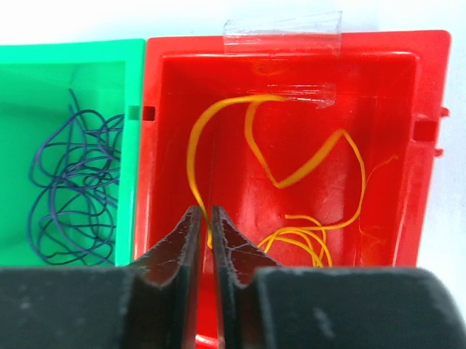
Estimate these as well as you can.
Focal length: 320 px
The red tray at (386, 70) lies roughly 3.8 in from the fingertips.
